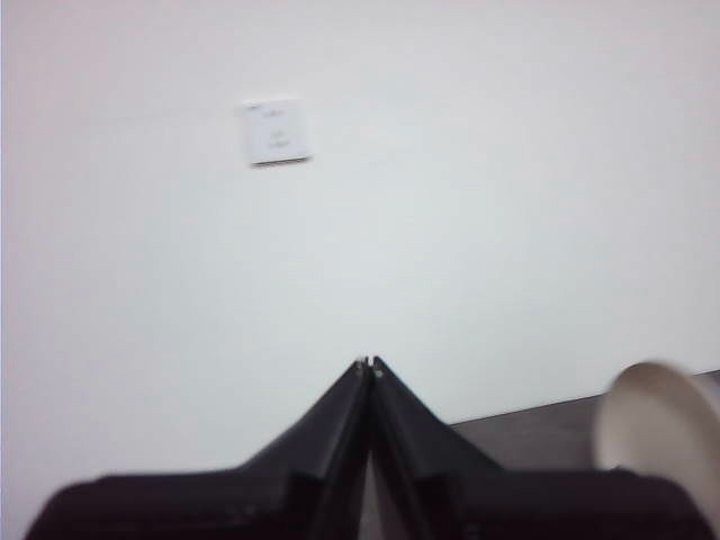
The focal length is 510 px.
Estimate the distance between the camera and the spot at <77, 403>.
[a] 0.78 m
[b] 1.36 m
a
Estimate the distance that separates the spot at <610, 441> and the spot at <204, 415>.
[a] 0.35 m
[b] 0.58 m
b
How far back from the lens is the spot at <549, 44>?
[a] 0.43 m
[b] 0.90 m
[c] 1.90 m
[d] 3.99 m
b
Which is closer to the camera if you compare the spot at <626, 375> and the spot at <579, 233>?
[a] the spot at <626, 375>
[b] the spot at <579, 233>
a
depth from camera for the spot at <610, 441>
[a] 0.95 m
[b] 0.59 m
b
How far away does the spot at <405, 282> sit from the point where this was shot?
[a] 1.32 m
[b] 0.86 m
b
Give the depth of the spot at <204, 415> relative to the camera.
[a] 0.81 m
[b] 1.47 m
a
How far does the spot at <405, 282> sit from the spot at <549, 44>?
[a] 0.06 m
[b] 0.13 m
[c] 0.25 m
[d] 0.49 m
d
